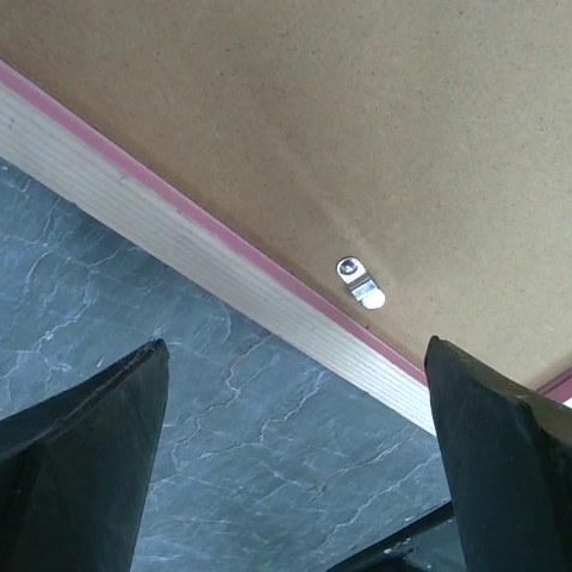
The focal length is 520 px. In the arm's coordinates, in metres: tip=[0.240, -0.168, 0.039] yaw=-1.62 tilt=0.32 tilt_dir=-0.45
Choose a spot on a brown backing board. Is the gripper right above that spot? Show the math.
Brown backing board: at (522, 149)
Going straight down, the gripper lands at: (291, 313)
Offset right in the picture ≈ 0.068 m
Offset up in the picture ≈ 0.049 m
Picture right, in the arm's axes = (cos(yaw), sin(yaw)) = (cos(-1.62), sin(-1.62)) = (-0.049, -0.999)
Picture up, in the arm's axes = (-sin(yaw), cos(yaw)) = (0.999, -0.049)
Move = offset right × picture right + offset up × picture up = 0.068 × (-0.049, -0.999) + 0.049 × (0.999, -0.049) = (0.046, -0.070) m
Target = tip + move = (0.240, -0.168) + (0.046, -0.070) = (0.286, -0.238) m
Distance to move = √(0.046² + (-0.070)²) = 0.084 m
Lined up (within 0.02 m)? 0.084 ≥ 0.02, so no
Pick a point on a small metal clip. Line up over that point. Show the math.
Small metal clip: at (354, 274)
Going straight down, the gripper lands at: (291, 313)
Offset right in the picture ≈ 0.022 m
Offset up in the picture ≈ 0.009 m
Picture right, in the arm's axes = (cos(yaw), sin(yaw)) = (cos(-1.62), sin(-1.62)) = (-0.049, -0.999)
Picture up, in the arm's axes = (-sin(yaw), cos(yaw)) = (0.999, -0.049)
Move = offset right × picture right + offset up × picture up = 0.022 × (-0.049, -0.999) + 0.009 × (0.999, -0.049) = (0.008, -0.022) m
Target = tip + move = (0.240, -0.168) + (0.008, -0.022) = (0.248, -0.190) m
Distance to move = √(0.008² + (-0.022)²) = 0.023 m
Already lined up (within 0.02 m)? 0.023 ≥ 0.02, so no
